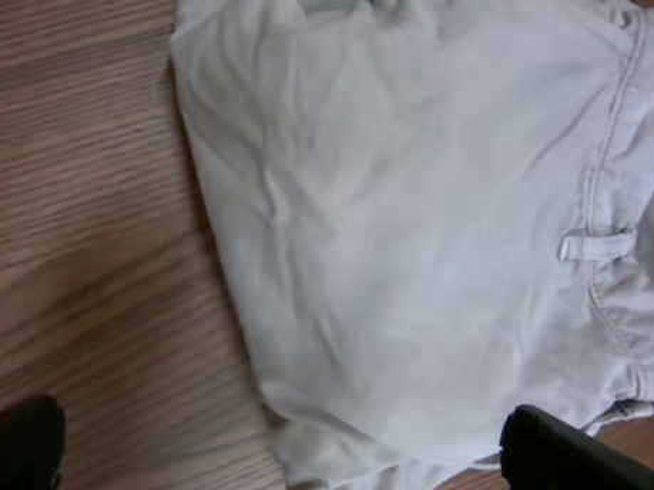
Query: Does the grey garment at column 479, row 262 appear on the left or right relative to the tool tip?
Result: right
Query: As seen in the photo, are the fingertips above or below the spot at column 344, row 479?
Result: above
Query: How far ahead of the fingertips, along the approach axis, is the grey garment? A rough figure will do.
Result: around 12cm
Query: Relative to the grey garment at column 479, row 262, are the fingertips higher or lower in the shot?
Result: lower
